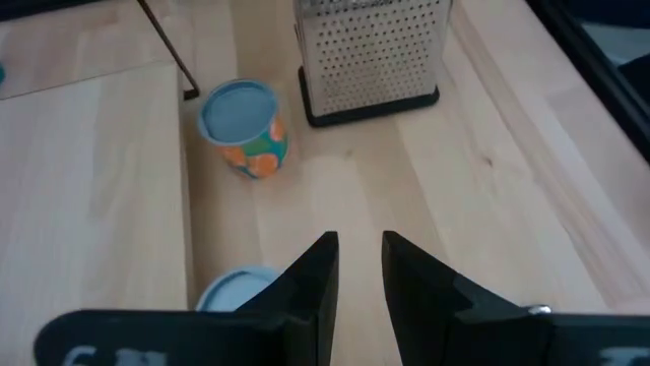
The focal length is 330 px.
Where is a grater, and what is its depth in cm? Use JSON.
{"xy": [369, 40], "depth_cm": 24.6}
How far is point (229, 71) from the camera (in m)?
0.35
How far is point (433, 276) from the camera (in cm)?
7.3
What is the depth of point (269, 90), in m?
0.26
